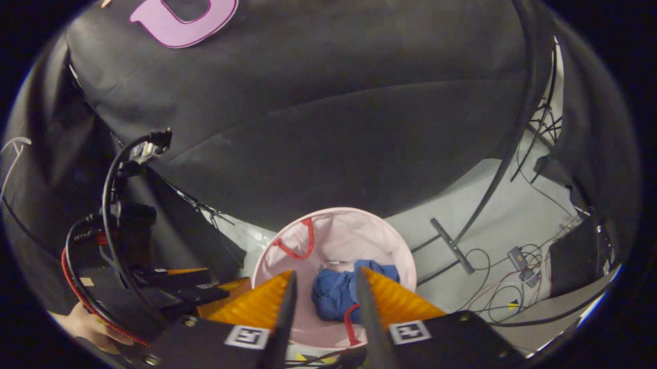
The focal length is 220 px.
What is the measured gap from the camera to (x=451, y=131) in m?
0.562

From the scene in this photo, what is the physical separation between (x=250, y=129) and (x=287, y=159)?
14.9cm

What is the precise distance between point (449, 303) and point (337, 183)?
718mm

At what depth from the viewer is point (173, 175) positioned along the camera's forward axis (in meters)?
0.614

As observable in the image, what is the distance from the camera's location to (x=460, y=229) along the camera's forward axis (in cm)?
80.8

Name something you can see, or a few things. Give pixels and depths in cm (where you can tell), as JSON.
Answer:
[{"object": "dark bar", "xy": [451, 245], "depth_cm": 76.9}, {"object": "hamper", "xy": [390, 241]}]

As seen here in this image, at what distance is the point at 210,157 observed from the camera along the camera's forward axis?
57.7 cm

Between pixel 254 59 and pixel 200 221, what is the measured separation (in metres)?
0.765

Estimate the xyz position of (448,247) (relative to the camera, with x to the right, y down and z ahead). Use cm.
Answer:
(51.9, 30.5, 78.3)

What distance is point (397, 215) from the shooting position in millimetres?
975

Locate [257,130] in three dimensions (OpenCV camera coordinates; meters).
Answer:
(-0.188, -0.164, 0.531)

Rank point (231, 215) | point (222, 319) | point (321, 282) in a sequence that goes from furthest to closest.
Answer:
1. point (231, 215)
2. point (321, 282)
3. point (222, 319)

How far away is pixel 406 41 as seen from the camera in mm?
350

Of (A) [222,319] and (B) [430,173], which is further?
(B) [430,173]

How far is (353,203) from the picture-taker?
84.9 cm

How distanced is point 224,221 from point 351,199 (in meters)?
0.775

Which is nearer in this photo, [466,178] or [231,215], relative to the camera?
[231,215]

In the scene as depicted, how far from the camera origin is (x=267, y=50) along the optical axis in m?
0.367
